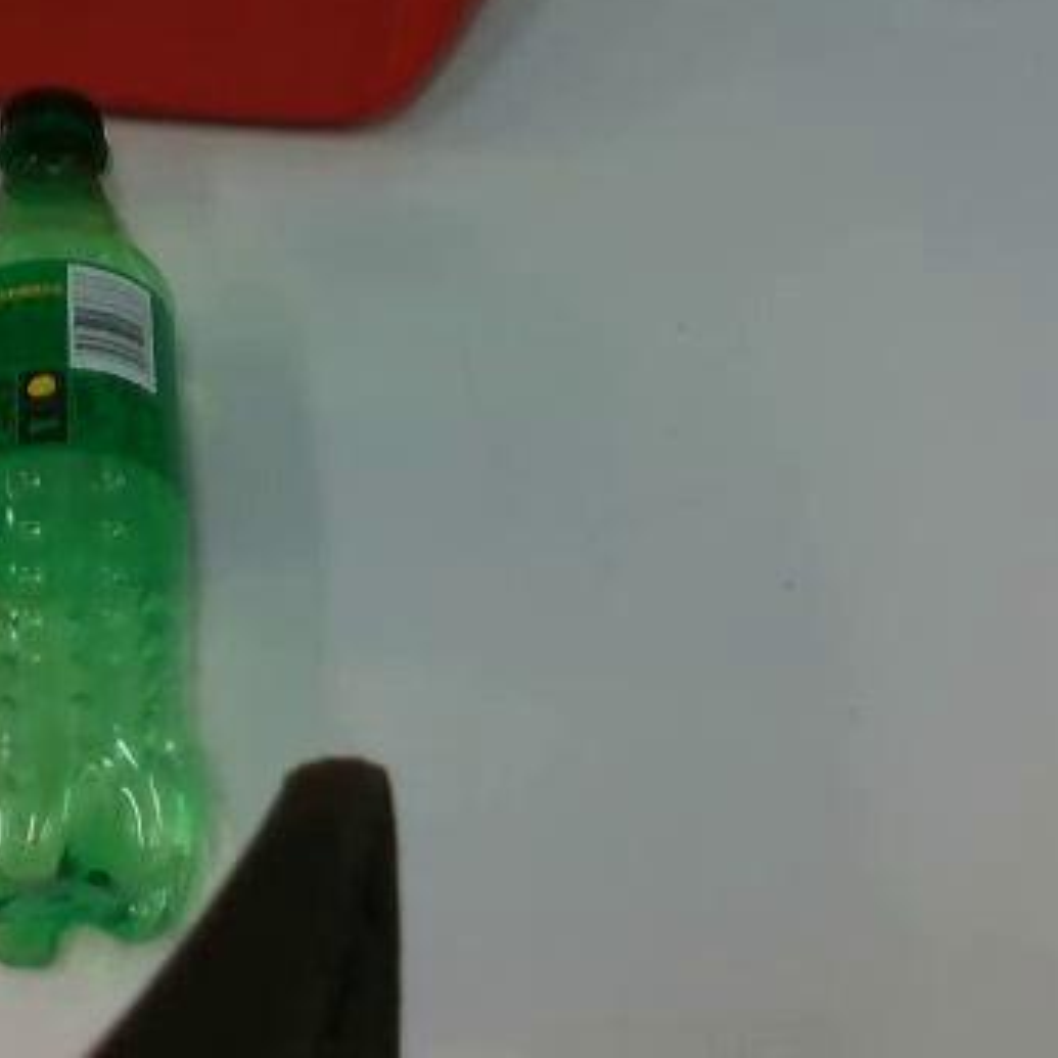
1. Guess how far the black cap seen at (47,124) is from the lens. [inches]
20.3
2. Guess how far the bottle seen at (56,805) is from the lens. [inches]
15.2
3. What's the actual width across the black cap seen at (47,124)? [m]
0.028
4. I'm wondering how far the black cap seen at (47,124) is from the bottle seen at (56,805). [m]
0.207
